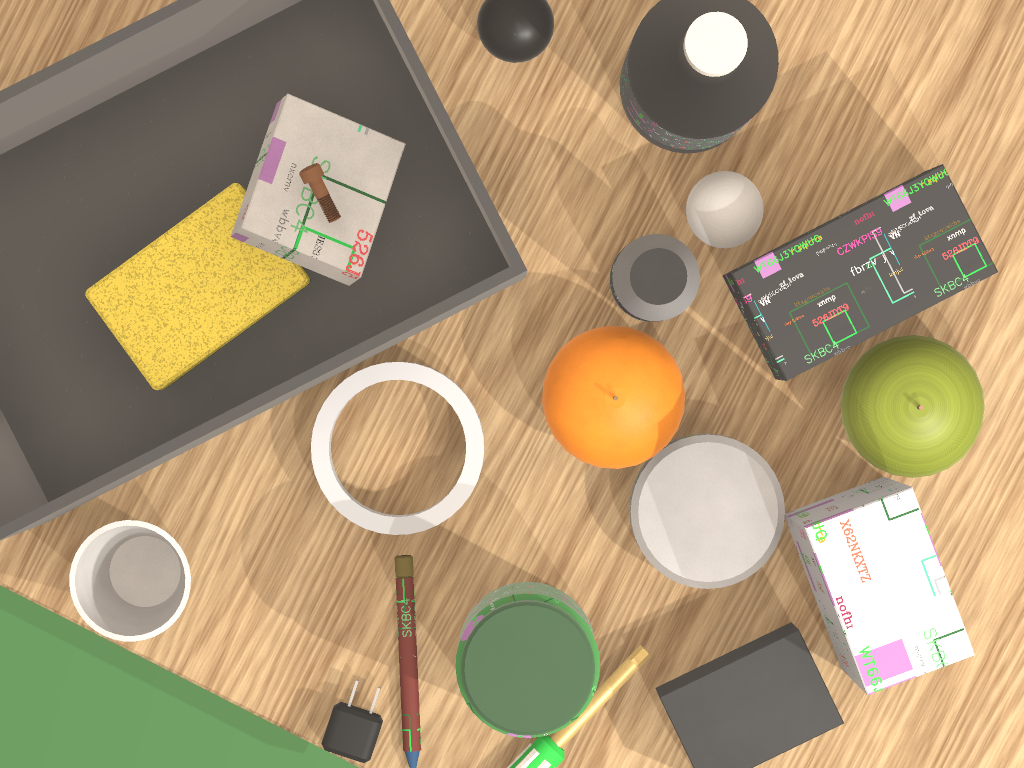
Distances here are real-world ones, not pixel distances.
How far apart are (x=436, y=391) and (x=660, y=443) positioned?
0.423 ft

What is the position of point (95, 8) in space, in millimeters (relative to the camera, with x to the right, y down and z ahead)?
(-232, -210, 2126)

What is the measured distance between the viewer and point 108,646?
279.1 centimetres

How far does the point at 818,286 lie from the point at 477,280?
0.20 m

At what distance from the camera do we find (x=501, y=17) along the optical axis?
2085 mm

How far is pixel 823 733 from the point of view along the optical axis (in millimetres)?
2075

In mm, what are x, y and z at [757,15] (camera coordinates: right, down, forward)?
(125, -187, 1933)

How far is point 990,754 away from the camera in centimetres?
213.0

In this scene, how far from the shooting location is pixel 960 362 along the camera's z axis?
2073mm

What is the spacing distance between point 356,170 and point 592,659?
303 millimetres

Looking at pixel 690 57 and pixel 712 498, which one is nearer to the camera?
pixel 690 57

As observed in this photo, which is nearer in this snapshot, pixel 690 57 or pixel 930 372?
pixel 690 57

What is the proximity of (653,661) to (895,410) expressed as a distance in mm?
204

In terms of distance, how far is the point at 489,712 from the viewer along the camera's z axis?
2.01 m

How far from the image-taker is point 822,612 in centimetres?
210.8

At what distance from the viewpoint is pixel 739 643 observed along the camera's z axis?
2.13 metres
